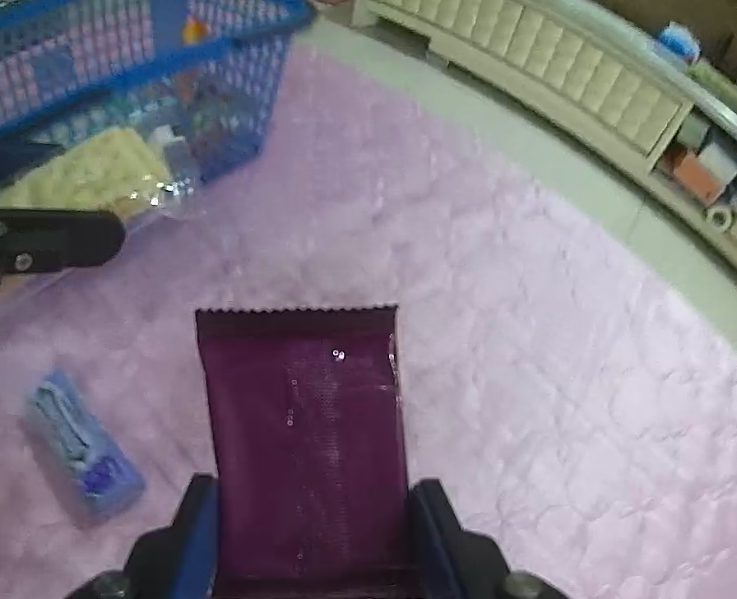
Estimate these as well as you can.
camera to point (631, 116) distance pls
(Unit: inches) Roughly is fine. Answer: It's roughly 48 inches from the lens.
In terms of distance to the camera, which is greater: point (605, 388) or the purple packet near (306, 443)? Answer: Point (605, 388) is the farther one.
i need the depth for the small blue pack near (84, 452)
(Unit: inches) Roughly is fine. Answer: I'd estimate 8 inches.
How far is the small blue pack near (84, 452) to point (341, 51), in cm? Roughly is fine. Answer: Roughly 149 centimeters.
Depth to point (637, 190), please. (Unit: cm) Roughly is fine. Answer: Looks like 134 centimeters.
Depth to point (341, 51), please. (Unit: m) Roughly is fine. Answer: 1.42 meters, roughly.
